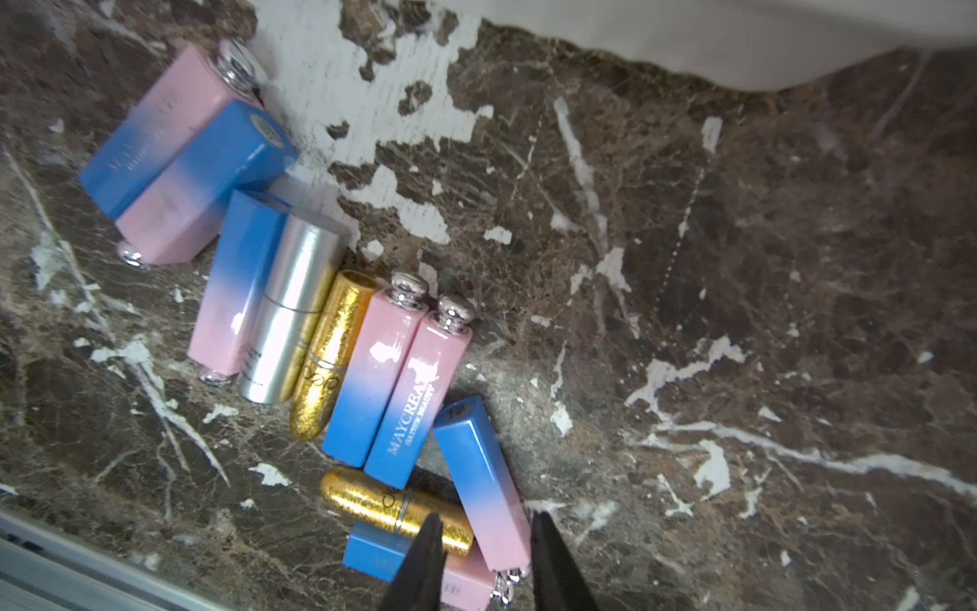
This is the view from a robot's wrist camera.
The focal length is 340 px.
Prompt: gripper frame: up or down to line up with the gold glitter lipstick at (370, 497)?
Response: down

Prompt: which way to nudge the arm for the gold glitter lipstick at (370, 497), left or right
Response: left

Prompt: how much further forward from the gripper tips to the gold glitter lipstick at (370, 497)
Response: 1.6 inches

